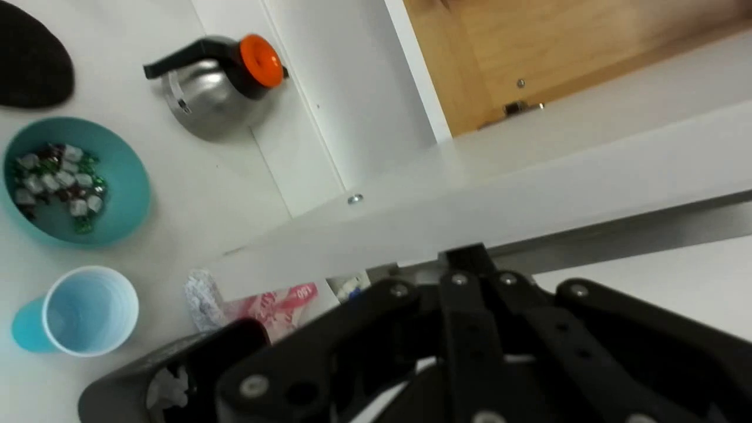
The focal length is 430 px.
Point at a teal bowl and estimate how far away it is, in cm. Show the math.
Position in the image: (74, 131)
Edges: (70, 246), (82, 118)
Apparent size = √((82 - 70)² + (246 - 118)²) = 129 px
Actual size ≈ 18.0 cm
Distance from the camera = focal length · actual size / apparent size = 430 · 18.0 / 129 = 60.0 cm
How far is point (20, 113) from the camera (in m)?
0.575
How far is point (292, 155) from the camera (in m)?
0.923
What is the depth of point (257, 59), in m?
0.745
